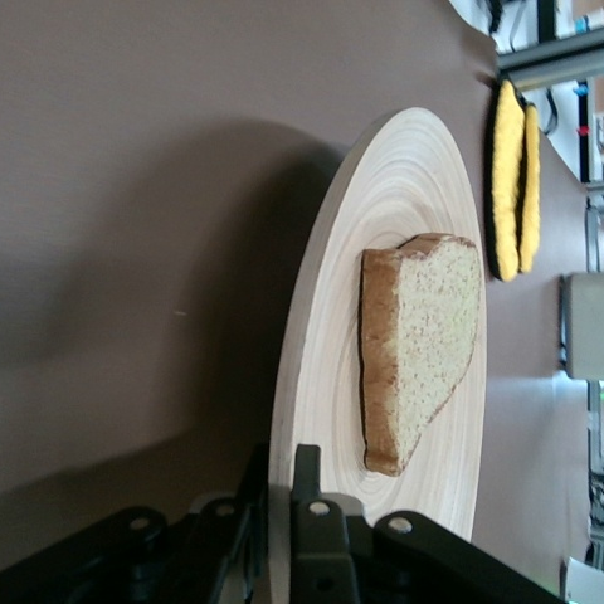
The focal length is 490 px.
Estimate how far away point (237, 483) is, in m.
0.211
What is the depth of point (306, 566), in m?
0.090
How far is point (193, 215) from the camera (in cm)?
19.3
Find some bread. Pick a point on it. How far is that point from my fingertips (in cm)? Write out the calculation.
Where the fingertips would meet: pixel (284, 491), depth ≈ 16.4 cm
Bread: pixel (420, 288), depth ≈ 25.0 cm
Forward = object depth - fingertip depth = 25.0 - 16.4 = 8.6 cm
Right of the fingertips ≈ 6.5 cm
Down from the fingertips ≈ -7.2 cm
Straight-line distance = sqrt(forward^2 + right^2 + down^2) = sqrt(8.6^2 + 6.5^2 + (-7.2)^2) = 13.0 cm
